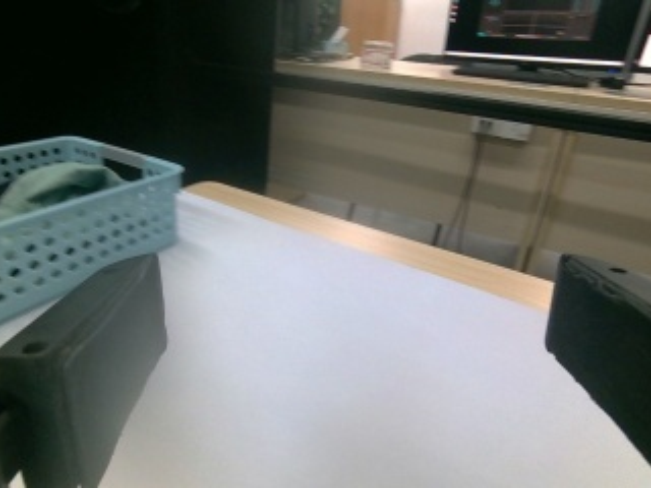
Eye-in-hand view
The nearer to the camera, of the spot at (472, 194) and the basket at (39, 245), is the basket at (39, 245).
The spot at (468, 88) sits 52 inches from the camera.
The range from the camera to the spot at (584, 306) is 3 inches.
From the lens, the spot at (96, 417) is about 3 inches away.
The spot at (597, 415) is at a depth of 12 inches.
